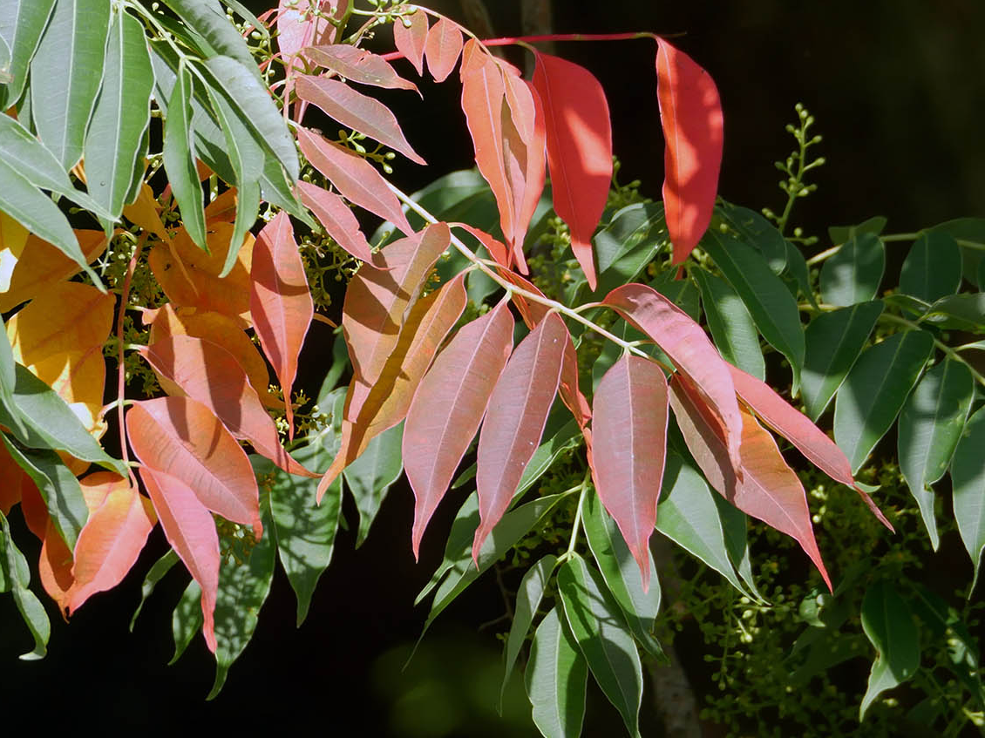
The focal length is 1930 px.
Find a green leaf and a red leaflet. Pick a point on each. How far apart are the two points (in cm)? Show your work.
Green leaf: pixel (71, 55), depth ≈ 56.4 cm
Red leaflet: pixel (451, 409), depth ≈ 58.2 cm
Difference in the image plane ≈ 15.4 cm
Depth difference = 58.2 - 56.4 = 1.8 cm
Straight-line distance = √(difference in the image plane² + depth difference²) = √(15.4² + 1.8²) = 15.5 cm
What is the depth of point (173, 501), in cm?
56.8
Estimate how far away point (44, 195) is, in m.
0.508
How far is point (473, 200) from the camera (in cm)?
86.5
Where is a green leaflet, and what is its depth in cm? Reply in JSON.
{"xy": [877, 391], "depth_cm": 69.4}
